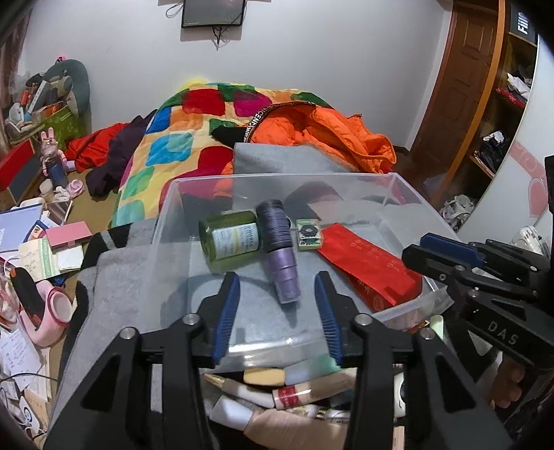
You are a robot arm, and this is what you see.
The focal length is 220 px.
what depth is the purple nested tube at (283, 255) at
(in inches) About 7.2 in
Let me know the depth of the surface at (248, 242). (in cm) About 20.4 cm
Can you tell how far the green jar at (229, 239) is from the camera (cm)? About 19.2 cm
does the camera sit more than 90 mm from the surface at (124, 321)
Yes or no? Yes
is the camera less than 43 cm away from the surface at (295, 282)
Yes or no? Yes
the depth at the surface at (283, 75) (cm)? About 138.8 cm
